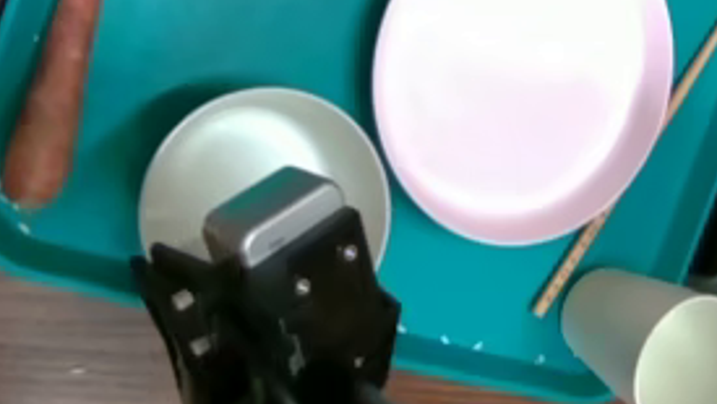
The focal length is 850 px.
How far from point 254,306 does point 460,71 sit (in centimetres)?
22.5

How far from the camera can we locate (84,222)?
400 millimetres

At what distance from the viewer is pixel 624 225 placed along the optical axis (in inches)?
20.27

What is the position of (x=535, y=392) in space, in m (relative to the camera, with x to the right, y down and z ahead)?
(0.106, 0.112, 0.506)

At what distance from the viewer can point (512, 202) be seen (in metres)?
0.476

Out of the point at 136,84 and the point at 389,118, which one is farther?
the point at 389,118

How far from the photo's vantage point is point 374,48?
1.409ft

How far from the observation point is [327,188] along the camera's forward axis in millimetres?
272

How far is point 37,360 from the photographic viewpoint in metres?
0.412

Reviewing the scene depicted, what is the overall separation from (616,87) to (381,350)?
0.239 meters

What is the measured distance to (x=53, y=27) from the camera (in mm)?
360

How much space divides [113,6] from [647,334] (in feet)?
1.005

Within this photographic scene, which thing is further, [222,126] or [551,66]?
[551,66]

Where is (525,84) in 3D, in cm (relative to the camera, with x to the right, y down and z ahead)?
(9.3, -6.5, 46.2)

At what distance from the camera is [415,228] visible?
46.5cm

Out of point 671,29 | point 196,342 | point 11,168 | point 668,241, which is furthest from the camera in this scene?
point 668,241

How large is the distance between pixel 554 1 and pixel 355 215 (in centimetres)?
23.8

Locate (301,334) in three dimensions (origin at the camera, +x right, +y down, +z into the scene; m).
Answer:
(-0.018, 0.042, 0.278)

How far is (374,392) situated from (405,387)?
191mm

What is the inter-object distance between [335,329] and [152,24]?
179mm

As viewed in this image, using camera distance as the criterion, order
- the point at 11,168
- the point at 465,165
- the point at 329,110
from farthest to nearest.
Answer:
1. the point at 465,165
2. the point at 329,110
3. the point at 11,168

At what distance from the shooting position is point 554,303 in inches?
20.13

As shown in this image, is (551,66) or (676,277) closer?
(551,66)
